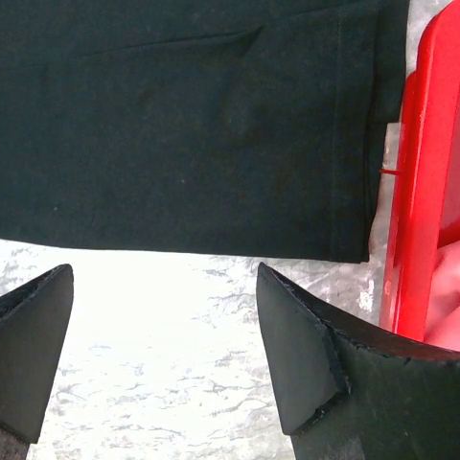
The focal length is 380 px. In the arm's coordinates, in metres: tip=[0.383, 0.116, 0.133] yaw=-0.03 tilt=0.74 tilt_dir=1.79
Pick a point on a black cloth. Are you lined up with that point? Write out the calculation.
Black cloth: pixel (212, 126)
Spot straight below the gripper: (208, 228)
Gap right in the image ~ 0.002 m
Gap up in the image ~ 0.068 m
Image right, in the arm's axes = (cos(yaw), sin(yaw)) = (cos(-0.03), sin(-0.03)) = (1.000, -0.030)
Image up, in the arm's axes = (-sin(yaw), cos(yaw)) = (0.030, 1.000)
Move = gap right * image right + gap up * image up = 0.002 * (1.000, -0.030) + 0.068 * (0.030, 1.000) = (0.004, 0.068) m
Goal = tip + move = (0.383, 0.116) + (0.004, 0.068) = (0.387, 0.184) m
Distance to move = sqrt(0.004**2 + 0.068**2) = 0.068 m
Lined up (within 0.02 m)? 0.068 >= 0.02, so no
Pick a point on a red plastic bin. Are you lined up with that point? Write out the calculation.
Red plastic bin: pixel (433, 203)
Spot straight below the gripper: (208, 228)
Gap right in the image ~ 0.110 m
Gap up in the image ~ 0.026 m
Image right, in the arm's axes = (cos(yaw), sin(yaw)) = (cos(-0.03), sin(-0.03)) = (1.000, -0.030)
Image up, in the arm's axes = (-sin(yaw), cos(yaw)) = (0.030, 1.000)
Move = gap right * image right + gap up * image up = 0.110 * (1.000, -0.030) + 0.026 * (0.030, 1.000) = (0.111, 0.023) m
Goal = tip + move = (0.383, 0.116) + (0.111, 0.023) = (0.494, 0.139) m
Distance to move = sqrt(0.111**2 + 0.023**2) = 0.113 m
Lined up (within 0.02 m)? 0.113 >= 0.02, so no
